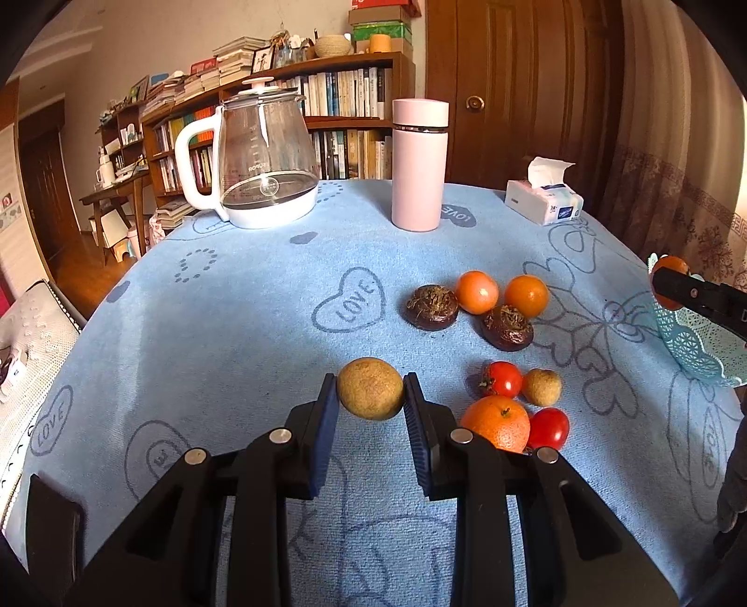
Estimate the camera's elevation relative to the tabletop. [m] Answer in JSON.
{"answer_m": 0.154}

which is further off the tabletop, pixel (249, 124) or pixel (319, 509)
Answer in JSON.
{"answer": "pixel (249, 124)"}

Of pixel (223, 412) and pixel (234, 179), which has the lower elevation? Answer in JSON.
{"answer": "pixel (223, 412)"}

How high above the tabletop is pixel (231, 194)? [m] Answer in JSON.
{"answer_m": 0.047}

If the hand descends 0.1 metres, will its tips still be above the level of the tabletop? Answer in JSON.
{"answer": false}

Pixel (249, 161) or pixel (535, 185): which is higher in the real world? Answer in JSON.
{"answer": "pixel (249, 161)"}

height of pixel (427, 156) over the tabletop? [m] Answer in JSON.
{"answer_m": 0.091}

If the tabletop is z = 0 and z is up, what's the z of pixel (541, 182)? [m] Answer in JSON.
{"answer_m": 0.058}

